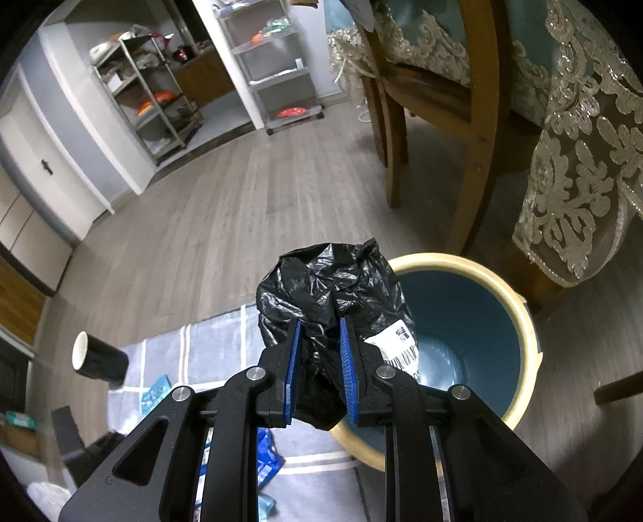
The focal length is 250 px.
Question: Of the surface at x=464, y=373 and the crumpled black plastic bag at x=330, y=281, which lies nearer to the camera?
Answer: The crumpled black plastic bag at x=330, y=281.

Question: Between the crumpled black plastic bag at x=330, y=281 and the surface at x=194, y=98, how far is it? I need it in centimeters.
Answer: Approximately 362.5cm.

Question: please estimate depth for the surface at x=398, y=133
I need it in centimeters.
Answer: Approximately 51.8cm.

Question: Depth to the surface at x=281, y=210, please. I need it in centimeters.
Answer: Approximately 84.0cm.

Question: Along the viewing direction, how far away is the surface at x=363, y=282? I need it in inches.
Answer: Approximately 5.3in.

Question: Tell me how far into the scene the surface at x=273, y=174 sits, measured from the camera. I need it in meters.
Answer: Approximately 0.992m.

